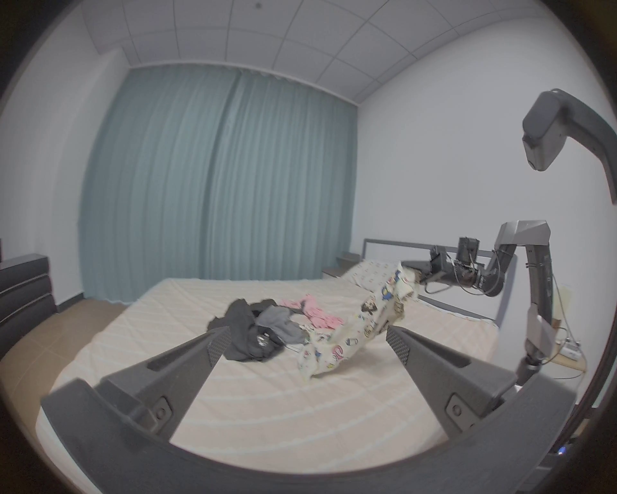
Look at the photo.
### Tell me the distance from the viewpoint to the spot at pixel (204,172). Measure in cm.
139.9

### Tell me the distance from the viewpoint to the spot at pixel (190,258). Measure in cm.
142.8

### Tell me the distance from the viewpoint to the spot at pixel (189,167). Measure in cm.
132.9

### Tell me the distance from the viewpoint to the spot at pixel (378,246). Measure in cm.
167.6

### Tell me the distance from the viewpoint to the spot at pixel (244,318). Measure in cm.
56.2

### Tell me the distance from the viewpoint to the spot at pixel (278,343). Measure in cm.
56.6

